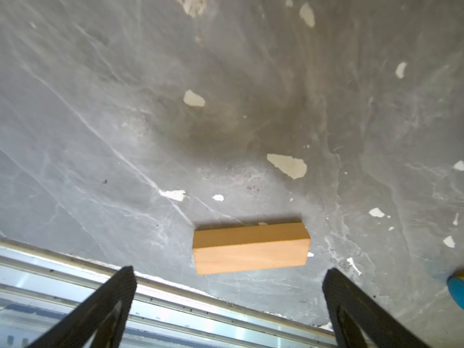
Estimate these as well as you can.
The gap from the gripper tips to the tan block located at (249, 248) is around 0.031 m.
